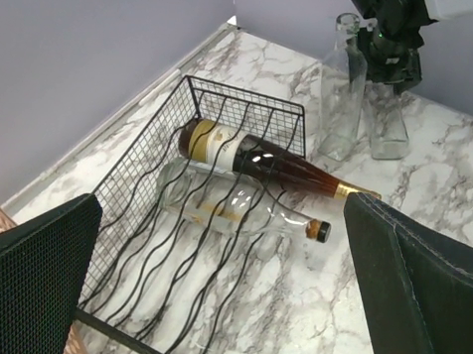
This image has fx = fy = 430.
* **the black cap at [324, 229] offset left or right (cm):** 11.6 to the right
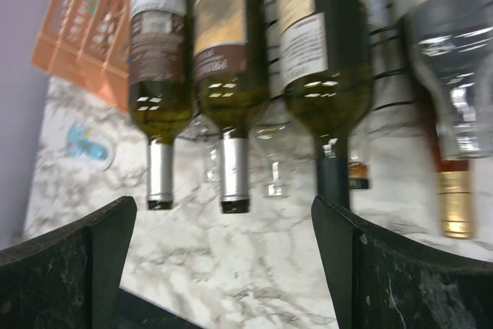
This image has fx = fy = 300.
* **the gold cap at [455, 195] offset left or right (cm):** 20.6 to the right
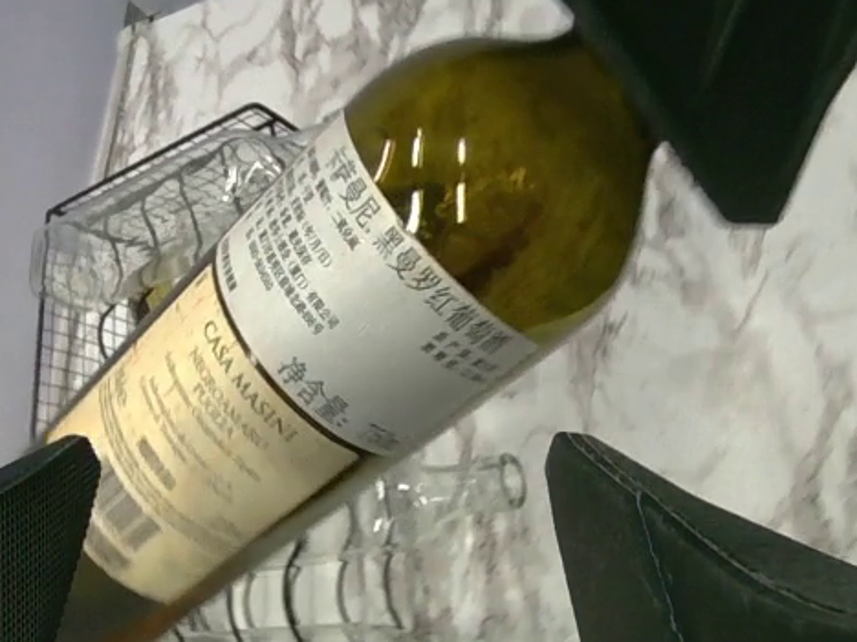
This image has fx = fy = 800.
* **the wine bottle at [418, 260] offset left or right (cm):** 1.9 to the right
